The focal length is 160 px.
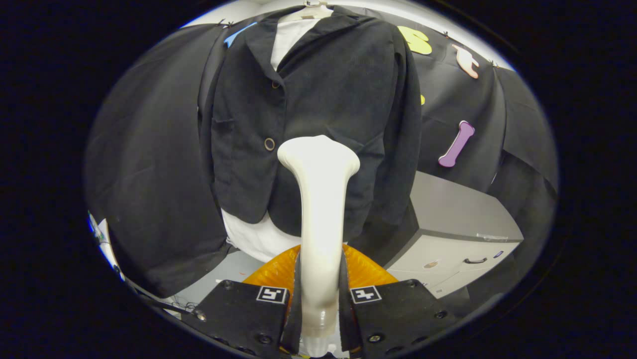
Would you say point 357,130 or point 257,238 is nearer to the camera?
point 357,130

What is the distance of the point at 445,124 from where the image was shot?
20.12 inches

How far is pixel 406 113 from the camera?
0.237 m

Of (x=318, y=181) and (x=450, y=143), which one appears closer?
(x=318, y=181)

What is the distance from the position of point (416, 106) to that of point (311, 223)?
286 mm

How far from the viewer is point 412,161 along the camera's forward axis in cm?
25.3

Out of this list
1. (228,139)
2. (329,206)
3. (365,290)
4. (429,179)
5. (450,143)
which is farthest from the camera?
(450,143)

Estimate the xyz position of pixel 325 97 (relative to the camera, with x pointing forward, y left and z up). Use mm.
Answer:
(217, -4, 151)

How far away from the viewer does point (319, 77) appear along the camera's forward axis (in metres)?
0.203

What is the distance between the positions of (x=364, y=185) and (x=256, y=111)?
0.773 feet

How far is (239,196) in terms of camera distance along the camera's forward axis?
1.003 ft

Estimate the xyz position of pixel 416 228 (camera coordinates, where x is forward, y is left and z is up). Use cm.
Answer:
(22.2, -15.5, -8.8)

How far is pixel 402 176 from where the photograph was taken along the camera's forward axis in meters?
0.269

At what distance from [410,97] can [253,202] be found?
382 mm

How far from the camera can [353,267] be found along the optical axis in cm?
9.8

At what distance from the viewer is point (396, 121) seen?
0.828 feet

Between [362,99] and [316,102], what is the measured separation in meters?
0.071

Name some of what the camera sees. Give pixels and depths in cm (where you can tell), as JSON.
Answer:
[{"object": "white shirt", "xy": [287, 37]}, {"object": "black buttoned jacket", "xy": [318, 109], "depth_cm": 22.6}, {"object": "pale hanger", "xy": [313, 11]}, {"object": "drawer handle", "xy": [469, 262]}, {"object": "cream-white plastic garment steamer", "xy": [320, 209], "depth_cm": 12.3}]
